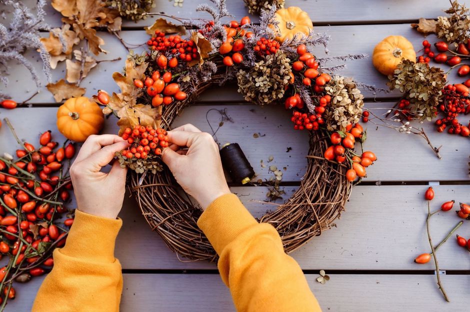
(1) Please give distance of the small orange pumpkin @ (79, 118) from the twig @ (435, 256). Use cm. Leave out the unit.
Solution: 57.0
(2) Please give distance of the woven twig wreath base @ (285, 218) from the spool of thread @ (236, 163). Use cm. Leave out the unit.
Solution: 10.7
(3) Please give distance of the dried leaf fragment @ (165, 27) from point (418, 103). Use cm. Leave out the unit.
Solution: 40.5
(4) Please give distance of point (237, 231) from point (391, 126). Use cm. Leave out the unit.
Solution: 29.5
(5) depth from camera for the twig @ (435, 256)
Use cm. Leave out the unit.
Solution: 67.2
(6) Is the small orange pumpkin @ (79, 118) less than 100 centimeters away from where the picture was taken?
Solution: yes
